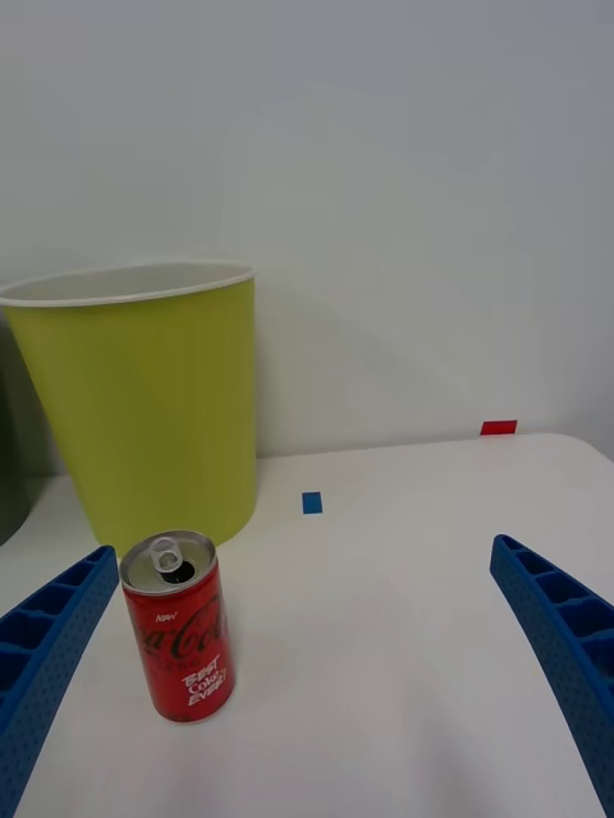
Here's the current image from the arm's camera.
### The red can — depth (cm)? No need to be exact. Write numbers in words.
twenty-five centimetres

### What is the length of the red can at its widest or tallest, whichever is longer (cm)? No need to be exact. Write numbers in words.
eleven centimetres

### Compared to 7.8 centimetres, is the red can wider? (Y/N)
N

